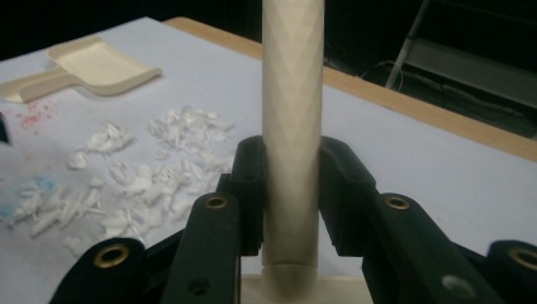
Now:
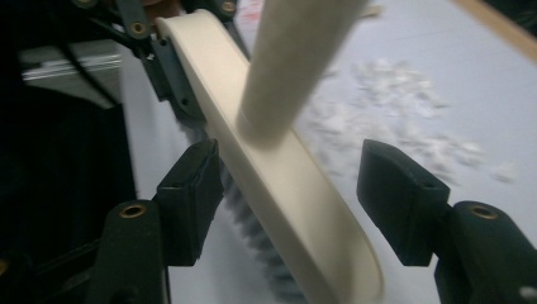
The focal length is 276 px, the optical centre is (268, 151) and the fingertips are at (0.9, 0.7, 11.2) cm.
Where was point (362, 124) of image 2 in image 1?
[168, 172]
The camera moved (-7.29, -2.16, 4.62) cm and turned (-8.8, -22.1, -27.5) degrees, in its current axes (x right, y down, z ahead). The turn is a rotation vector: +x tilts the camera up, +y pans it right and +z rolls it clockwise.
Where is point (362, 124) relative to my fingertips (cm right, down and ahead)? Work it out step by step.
In image 1: (168, 172)
Lens distortion: small
Without the rotation = (168, 172) rotated by (8.8, 22.1, 27.5) degrees = (286, 109)
Disparity in x = 286 - 362 = -76 px
Pixels from centre = 286 - 268 = 18 px
Depth = (focal length * move right - pixels from centre * move ahead) / disparity = (276 * (-7.29) - 18 * 4.62) / (-76) = (-2012.04 - 83.16) / (-76) = -2095.2 / (-76) = 27.6 cm
Right of the camera = (x - centre x) * depth / focal length = (362 - 268) * 27.6 / 276 = 9.4 cm
Down from the camera = (y - centre y) * depth / focal length = (124 - 151) * 27.6 / 276 = -2.7 cm
From the fingertips = (right, down, depth) - fingertips = (9.4, -2.7, 27.6) - (0.9, 0.7, 11.2) = (8.5, -3.4, 16.4) cm
Between the fingers? no
